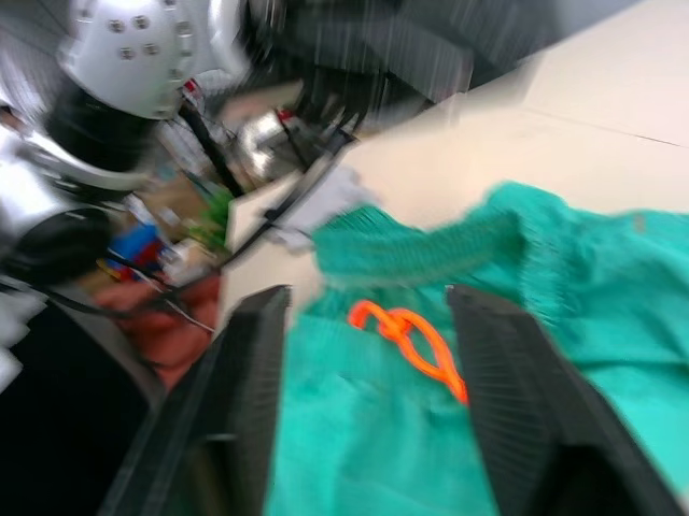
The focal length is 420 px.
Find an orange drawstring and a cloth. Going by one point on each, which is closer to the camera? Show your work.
Orange drawstring: at (395, 323), depth ~ 25.6 cm
Cloth: at (377, 438), depth ~ 20.7 cm
Comparison: 20.7 < 25.6
Closer to the camera: cloth
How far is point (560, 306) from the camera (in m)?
0.21
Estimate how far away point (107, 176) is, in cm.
23.8
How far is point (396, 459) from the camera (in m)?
0.20
